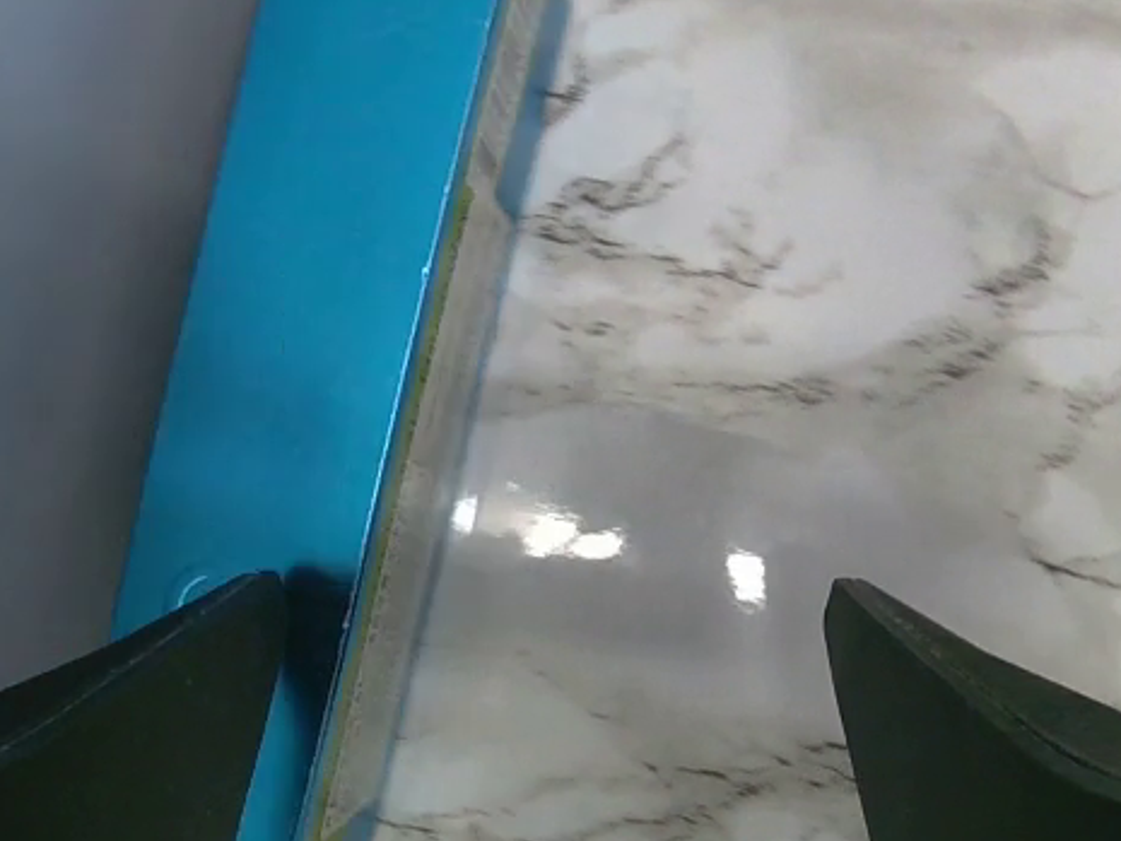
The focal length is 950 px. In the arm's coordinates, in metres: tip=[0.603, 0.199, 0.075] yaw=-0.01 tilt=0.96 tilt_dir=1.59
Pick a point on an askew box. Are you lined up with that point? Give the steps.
Askew box: at (413, 6)
Going straight down, the gripper lands at: (579, 590)
Error right in the image: about -0.022 m
Error up in the image: about 0.093 m
Image right, in the arm's axes = (cos(yaw), sin(yaw)) = (cos(-0.01), sin(-0.01)) = (1.000, -0.010)
Image up, in the arm's axes = (-sin(yaw), cos(yaw)) = (0.010, 1.000)
Move = error right * image right + error up * image up = -0.022 * (1.000, -0.010) + 0.093 * (0.010, 1.000) = (-0.021, 0.093) m
Goal = tip + move = (0.603, 0.199) + (-0.021, 0.093) = (0.582, 0.292) m
Distance to move = sqrt((-0.021)^2 + 0.093^2) = 0.095 m
Lined up (within 0.02 m)? 0.095 >= 0.02, so no
